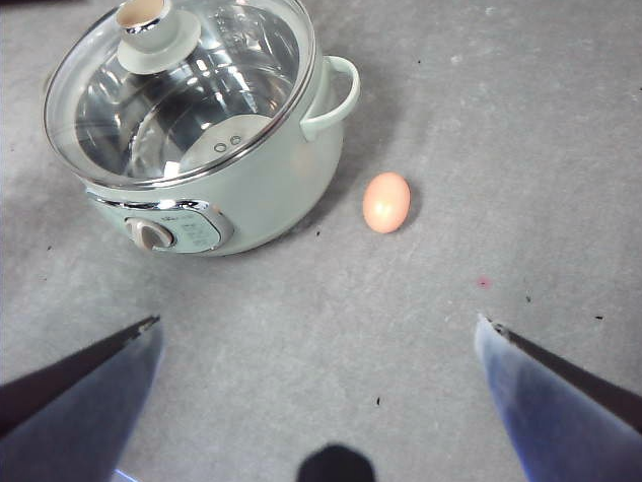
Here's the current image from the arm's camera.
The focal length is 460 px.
- Between the spot at pixel x=500, y=51 and the pot seen at x=262, y=191, which is at greater depth? (Use 'none' if it's out of view.)
= spot at pixel x=500, y=51
- Give a pixel on an egg, and its distance along the optical axis in centimetres. (Use 'none' if it's out of view.)
= x=387, y=202, 40 cm
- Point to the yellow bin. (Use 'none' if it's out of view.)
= none
